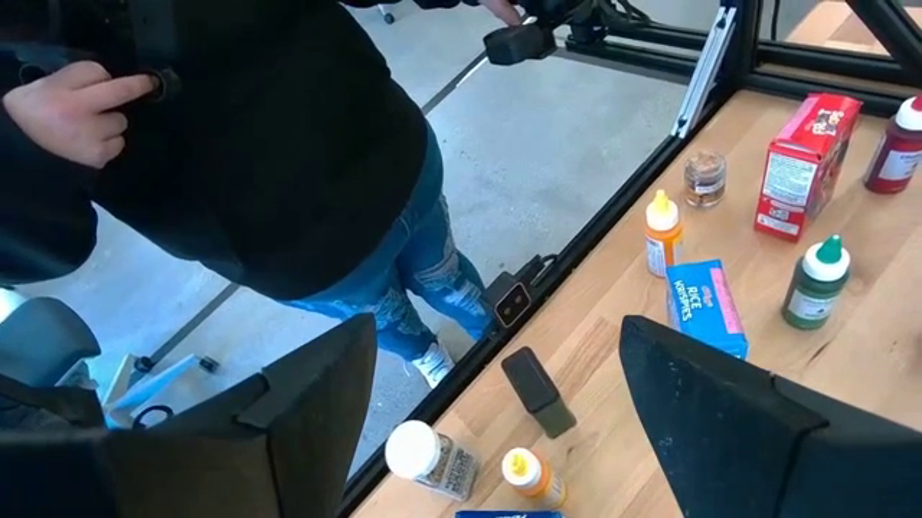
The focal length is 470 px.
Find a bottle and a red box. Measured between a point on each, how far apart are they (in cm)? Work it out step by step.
Bottle: pixel (821, 272), depth ≈ 35.6 cm
Red box: pixel (808, 148), depth ≈ 38.5 cm
Difference across the image ≈ 10.3 cm
Depth difference = 38.5 - 35.6 = 2.9 cm
Total distance = sqrt(difference across the image^2 + depth difference^2) = sqrt(10.3^2 + 2.9^2) = 10.7 cm
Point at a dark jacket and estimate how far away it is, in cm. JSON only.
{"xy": [261, 177], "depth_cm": 50.2}
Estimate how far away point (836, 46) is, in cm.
58.4
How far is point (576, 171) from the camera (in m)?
1.786
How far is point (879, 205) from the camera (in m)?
0.459
